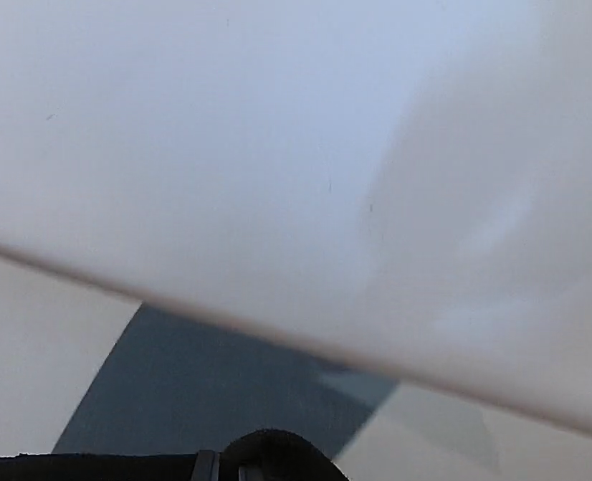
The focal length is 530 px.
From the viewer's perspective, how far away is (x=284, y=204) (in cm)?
18.1

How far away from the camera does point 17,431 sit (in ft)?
0.518

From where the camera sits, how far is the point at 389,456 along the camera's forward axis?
176mm

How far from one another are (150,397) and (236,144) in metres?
0.092

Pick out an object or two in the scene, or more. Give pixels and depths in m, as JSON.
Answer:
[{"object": "white wall", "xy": [253, 54], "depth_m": 0.155}, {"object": "grey-and-white patterned cloth", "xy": [138, 370], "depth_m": 0.189}]

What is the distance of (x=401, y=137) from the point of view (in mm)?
161

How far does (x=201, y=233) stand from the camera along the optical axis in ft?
0.636

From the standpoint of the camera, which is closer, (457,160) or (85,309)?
(457,160)

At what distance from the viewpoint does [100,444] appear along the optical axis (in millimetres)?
161

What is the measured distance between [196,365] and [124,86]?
10.4 cm

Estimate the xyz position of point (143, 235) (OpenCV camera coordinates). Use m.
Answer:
(-0.057, -0.003, 0.198)

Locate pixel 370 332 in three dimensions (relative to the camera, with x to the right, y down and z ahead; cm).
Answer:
(2.9, 3.4, 20.3)

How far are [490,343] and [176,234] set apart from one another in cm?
12.5

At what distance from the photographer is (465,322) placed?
0.192 metres

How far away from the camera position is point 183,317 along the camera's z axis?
0.702ft

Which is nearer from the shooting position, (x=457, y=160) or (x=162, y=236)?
(x=457, y=160)

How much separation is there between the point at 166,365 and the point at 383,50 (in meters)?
0.133
